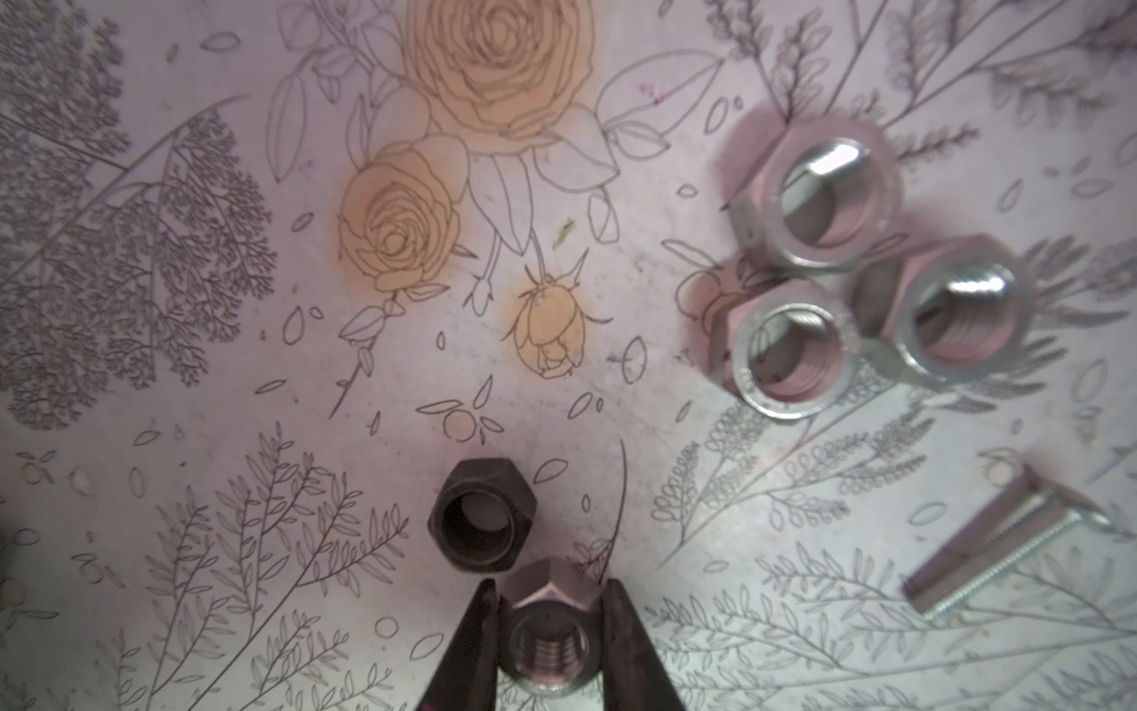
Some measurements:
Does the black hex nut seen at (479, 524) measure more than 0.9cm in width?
yes

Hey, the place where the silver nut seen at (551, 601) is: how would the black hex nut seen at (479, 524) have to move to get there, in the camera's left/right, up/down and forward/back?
1.6cm to the right, 1.0cm down and 1.1cm back

